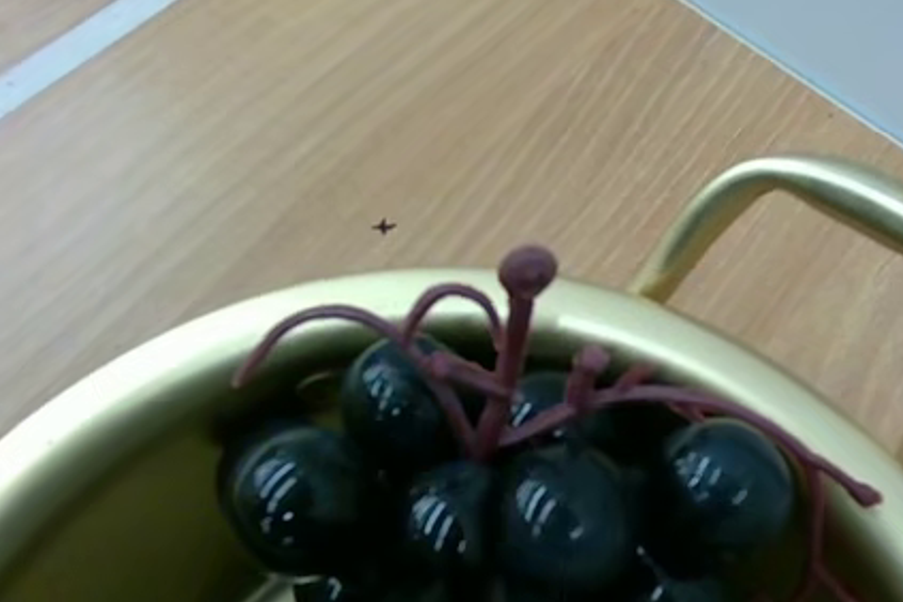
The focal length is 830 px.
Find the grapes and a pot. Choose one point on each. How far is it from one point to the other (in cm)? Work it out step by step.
Grapes: at (521, 509), depth ≈ 10.2 cm
Pot: at (75, 434), depth ≈ 11.5 cm
Difference in the image plane ≈ 6.4 cm
Depth difference = 11.5 − 10.2 = 1.3 cm
Straight-line distance = √(difference in the image plane² + depth difference²) = √(6.4² + 1.3²) = 6.5 cm
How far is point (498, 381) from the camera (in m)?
0.111
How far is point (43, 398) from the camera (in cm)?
19.0
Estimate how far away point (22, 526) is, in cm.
11.2
